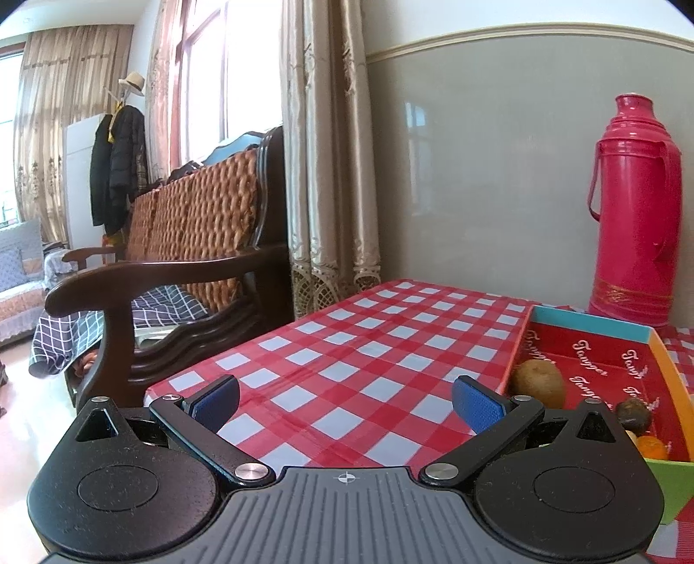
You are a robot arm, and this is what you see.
The photo places pixel (x=577, y=90) at a depth of 38.0 cm.
The brown kiwi at (x=538, y=382) has a depth from the camera of 21.0 cm.
Out of pixel (x=423, y=214) and the shallow red box at (x=603, y=356), closest to the camera is the shallow red box at (x=603, y=356).
Seen from the camera, pixel (x=317, y=78) lies at a depth of 57.2 cm.
The direct distance between the brown kiwi at (x=538, y=382) and the shallow red box at (x=603, y=356) works out to 18.0 cm.
